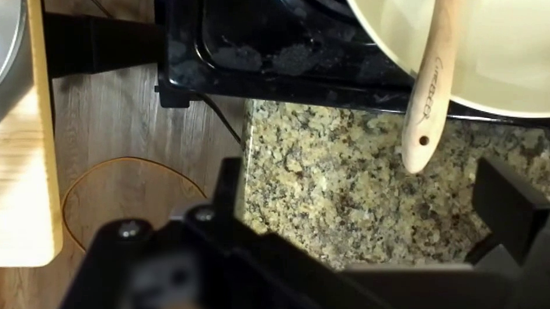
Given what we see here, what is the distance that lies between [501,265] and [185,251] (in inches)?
13.44

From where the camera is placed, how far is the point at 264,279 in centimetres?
8.7

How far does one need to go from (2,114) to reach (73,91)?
1001 millimetres

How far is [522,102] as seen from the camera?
286 mm

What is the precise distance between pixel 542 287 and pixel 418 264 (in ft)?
1.251

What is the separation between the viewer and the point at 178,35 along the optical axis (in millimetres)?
326

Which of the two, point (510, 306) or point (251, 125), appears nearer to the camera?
point (510, 306)

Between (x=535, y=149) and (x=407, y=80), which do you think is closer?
(x=407, y=80)

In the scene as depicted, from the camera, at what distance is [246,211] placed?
1.409 ft

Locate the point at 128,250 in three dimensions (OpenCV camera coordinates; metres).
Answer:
(-0.034, 0.022, 0.102)

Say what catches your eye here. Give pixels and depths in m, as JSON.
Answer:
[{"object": "granite tabletop", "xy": [326, 185], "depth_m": 0.420}]

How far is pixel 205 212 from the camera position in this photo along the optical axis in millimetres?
118

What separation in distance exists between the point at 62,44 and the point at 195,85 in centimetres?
26.1

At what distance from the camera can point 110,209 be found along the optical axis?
4.521 ft

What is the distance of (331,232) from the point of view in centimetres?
43.3

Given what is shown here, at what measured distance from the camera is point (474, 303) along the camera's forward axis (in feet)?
0.287

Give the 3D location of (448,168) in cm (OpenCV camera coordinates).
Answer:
(16.8, 1.4, 41.4)

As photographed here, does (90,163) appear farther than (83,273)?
Yes
